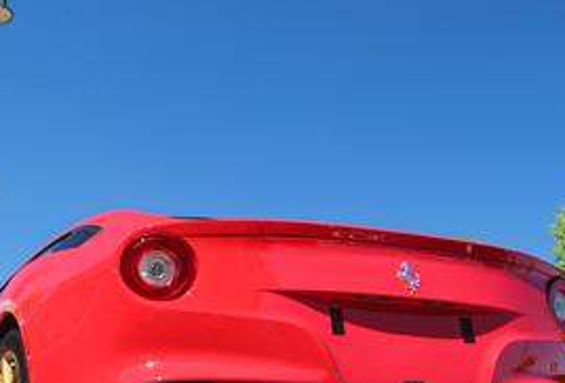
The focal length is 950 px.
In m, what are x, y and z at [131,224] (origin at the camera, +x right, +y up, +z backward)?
(-0.58, -0.13, -3.62)

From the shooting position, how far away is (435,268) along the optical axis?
12.4 feet

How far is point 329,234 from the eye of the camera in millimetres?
3641

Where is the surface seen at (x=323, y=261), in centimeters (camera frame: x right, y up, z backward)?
(15, -27, -358)

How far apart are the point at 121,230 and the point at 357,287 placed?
3.03 ft

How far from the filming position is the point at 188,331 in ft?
10.9

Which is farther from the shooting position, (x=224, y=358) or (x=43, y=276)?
(x=43, y=276)

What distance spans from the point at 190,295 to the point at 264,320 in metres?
0.28

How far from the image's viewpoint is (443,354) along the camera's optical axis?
366 cm

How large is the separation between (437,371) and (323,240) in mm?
663

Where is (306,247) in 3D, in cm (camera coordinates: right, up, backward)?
(9, -21, -359)

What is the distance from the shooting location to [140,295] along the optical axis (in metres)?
3.35

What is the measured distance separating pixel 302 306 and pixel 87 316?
0.79 meters

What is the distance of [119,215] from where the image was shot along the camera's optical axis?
388cm

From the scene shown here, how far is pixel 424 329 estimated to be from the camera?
368 cm

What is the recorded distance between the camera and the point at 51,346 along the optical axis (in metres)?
3.55

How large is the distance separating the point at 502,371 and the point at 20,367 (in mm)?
1953

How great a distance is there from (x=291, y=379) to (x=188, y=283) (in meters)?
0.51

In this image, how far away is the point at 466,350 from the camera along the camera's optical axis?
3.72m
